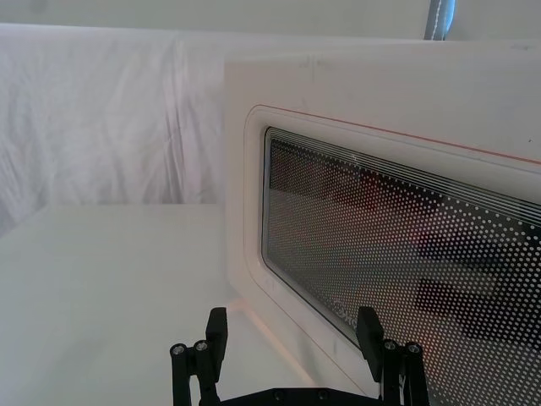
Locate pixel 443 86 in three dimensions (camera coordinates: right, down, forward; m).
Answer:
(0.070, -0.048, 0.137)

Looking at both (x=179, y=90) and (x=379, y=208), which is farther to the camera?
(x=179, y=90)

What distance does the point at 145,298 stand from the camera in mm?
380

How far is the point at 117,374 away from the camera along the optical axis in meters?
0.286

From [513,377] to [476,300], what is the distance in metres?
0.034

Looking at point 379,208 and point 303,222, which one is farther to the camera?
point 303,222

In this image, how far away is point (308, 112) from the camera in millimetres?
209

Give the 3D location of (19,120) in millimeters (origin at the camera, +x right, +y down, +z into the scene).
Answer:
(-476, -156, 622)

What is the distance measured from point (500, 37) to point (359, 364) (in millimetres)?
1030

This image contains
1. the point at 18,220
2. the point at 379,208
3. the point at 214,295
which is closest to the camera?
the point at 379,208

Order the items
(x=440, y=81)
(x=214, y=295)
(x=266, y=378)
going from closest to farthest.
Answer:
(x=440, y=81) < (x=266, y=378) < (x=214, y=295)

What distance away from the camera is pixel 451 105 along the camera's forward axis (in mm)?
136

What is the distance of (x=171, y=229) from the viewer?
53.4cm

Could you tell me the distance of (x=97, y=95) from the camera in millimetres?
615

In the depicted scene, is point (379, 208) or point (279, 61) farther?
point (279, 61)

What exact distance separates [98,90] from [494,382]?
689 mm

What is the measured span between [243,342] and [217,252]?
6.79 inches

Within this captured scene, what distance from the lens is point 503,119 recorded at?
121 millimetres

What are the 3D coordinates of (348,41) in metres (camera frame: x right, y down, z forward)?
(0.142, -0.304, 0.625)

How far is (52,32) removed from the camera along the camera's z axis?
1.918ft

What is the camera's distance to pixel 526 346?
13.9 cm

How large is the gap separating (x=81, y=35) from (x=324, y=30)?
552 millimetres

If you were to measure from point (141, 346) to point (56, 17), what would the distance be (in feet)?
2.680
